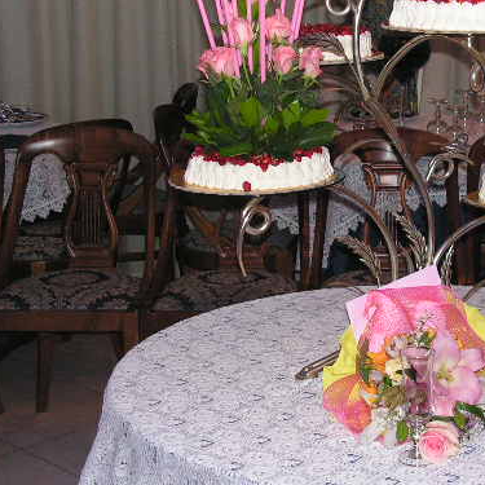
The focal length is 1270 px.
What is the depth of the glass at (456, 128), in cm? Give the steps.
Endpoints: (457, 103), (457, 147)
Real span: about 15.1 cm
Span in pixels = 147 - 103 = 44 px
Depth = focal length * real span / span in pixels = 1270 * 15.1 / 44 = 435.8 cm
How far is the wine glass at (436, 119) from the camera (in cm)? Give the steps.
Endpoints: (443, 98), (435, 133)
Real span: about 13.6 cm
Span in pixels = sqrt((443 - 435)^2 + (133 - 98)^2) = 36 px
Depth = focal length * real span / span in pixels = 1270 * 13.6 / 36 = 479.8 cm
